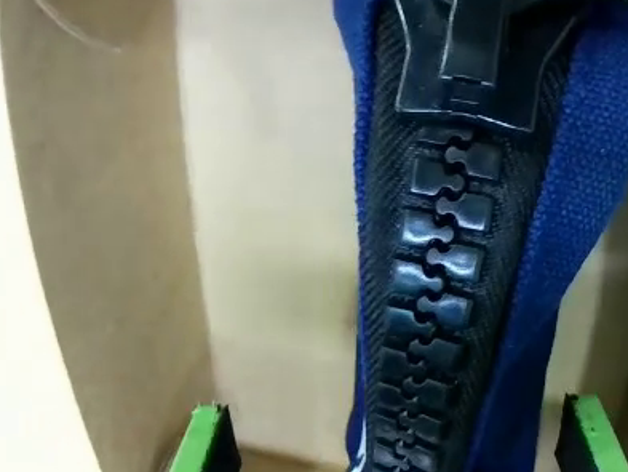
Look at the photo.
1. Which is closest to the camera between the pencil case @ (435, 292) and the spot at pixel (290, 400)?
The pencil case @ (435, 292).
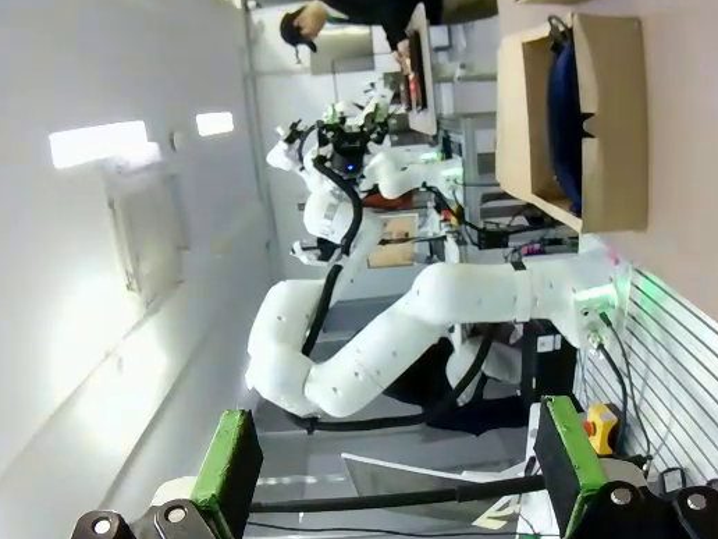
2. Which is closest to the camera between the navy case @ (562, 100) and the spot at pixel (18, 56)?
The navy case @ (562, 100).
